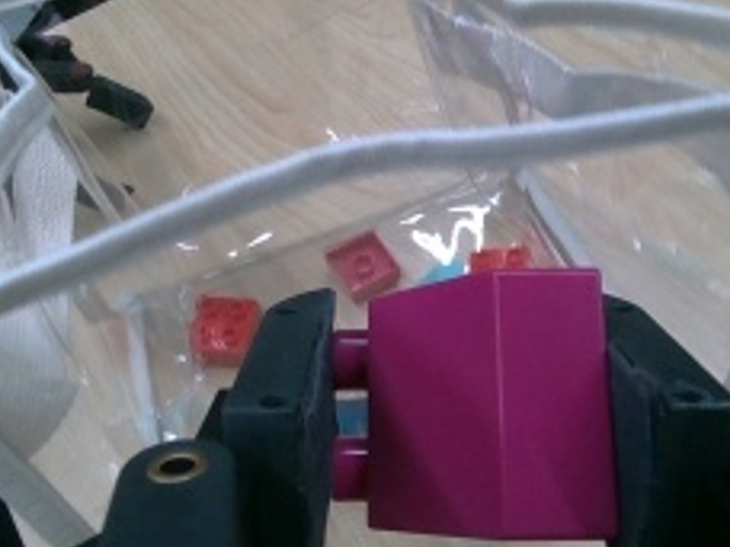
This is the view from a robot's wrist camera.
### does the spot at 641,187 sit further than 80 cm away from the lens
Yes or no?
no

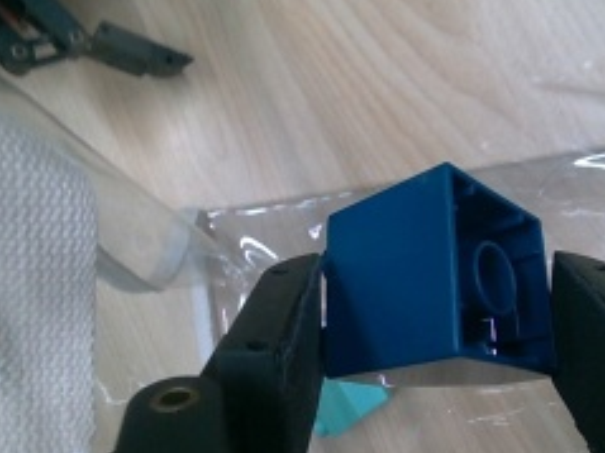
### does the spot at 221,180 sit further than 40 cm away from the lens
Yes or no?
no

